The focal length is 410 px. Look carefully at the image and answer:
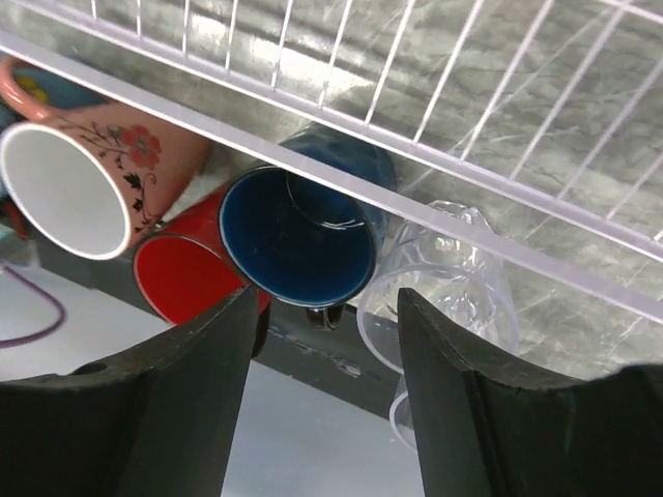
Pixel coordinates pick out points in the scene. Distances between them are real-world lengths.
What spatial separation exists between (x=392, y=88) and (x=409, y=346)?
172mm

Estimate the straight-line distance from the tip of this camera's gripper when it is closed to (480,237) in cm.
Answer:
6.5

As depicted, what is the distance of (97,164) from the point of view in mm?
199

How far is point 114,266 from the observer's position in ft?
1.308

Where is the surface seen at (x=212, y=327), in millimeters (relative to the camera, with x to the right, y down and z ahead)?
(-32, 21, 103)

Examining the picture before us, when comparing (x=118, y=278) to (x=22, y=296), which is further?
(x=22, y=296)

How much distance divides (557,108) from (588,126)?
0.067 feet

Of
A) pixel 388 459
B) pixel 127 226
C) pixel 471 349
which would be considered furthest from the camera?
pixel 388 459

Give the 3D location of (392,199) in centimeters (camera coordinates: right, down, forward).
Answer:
(2.1, -1.9, 16.3)

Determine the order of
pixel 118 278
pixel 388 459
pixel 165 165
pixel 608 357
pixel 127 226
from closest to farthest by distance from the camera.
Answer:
pixel 127 226
pixel 165 165
pixel 608 357
pixel 118 278
pixel 388 459

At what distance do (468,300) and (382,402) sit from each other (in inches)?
6.30

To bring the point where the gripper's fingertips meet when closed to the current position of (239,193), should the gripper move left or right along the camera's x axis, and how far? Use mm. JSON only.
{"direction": "left", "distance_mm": 48}

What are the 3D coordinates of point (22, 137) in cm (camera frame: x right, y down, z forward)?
(-16.2, -5.6, 20.6)

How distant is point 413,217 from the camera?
160 millimetres

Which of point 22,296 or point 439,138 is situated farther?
point 22,296

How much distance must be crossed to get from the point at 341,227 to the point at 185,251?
11.7 cm

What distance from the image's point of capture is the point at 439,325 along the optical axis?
4.07 inches

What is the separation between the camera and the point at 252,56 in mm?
254

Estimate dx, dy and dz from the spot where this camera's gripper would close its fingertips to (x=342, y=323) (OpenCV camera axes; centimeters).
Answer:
(0.8, 4.9, 20.5)

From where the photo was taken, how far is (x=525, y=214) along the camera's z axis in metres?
0.260

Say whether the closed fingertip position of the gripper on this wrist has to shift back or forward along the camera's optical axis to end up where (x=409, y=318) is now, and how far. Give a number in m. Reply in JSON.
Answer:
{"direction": "back", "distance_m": 0.027}

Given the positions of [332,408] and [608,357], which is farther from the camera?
[332,408]

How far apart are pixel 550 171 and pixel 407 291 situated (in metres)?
0.158

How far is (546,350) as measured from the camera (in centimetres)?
31.3

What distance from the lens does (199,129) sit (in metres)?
0.166

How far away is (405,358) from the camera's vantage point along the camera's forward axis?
12.8 cm

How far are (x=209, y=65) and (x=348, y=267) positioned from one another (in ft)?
0.437
